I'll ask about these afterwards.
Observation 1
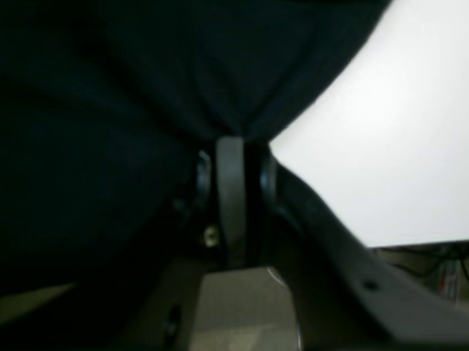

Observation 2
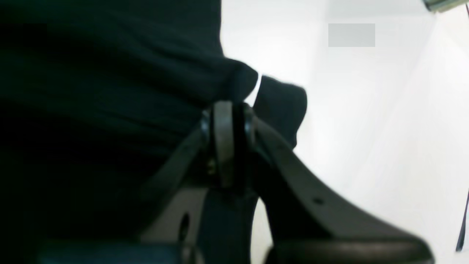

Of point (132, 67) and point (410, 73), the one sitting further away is point (410, 73).
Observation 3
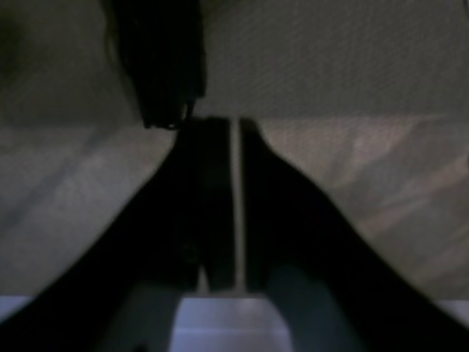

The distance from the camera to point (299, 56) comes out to 62.5 cm.
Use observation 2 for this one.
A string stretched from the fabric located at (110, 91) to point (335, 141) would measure 18.7 cm.
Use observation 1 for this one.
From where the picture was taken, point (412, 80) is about 11.4 cm away.
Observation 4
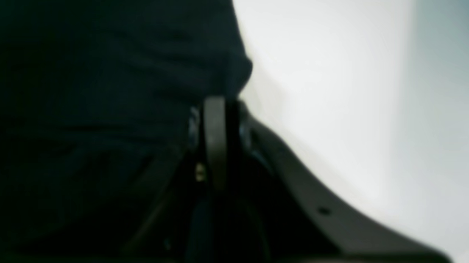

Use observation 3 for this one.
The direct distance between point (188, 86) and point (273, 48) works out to 14.1 cm.
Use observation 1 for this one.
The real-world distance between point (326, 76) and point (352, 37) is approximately 1.7 cm.
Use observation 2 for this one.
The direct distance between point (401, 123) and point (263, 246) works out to 19.0 cm.
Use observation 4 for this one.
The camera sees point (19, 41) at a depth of 13.4 cm.
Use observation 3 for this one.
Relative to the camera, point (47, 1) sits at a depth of 59.2 cm.
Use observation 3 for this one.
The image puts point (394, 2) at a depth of 56.6 cm.
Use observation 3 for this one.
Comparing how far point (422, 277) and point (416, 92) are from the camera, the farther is point (422, 277).
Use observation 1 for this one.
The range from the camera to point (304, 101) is 10.8 cm.
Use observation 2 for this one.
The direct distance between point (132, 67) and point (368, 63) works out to 21.6 cm.
